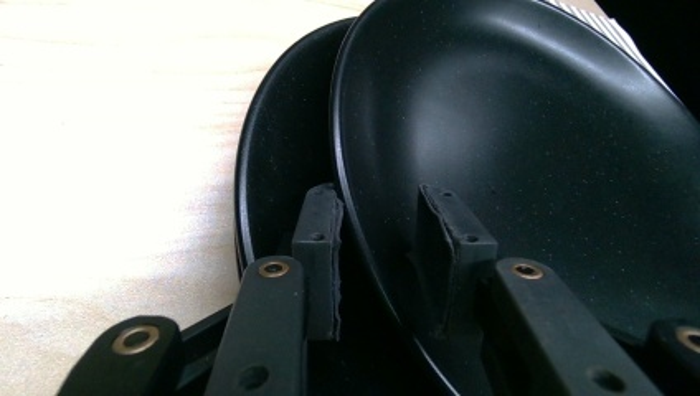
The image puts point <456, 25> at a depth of 183 millimetres.
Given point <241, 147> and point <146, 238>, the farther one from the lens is point <146, 238>.
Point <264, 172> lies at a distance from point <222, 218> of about 45 millimetres.
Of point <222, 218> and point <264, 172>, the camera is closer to point <264, 172>.
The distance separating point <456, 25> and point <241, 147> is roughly 146 millimetres.
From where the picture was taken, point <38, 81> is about 124 millimetres away.
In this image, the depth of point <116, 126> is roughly 127 millimetres.
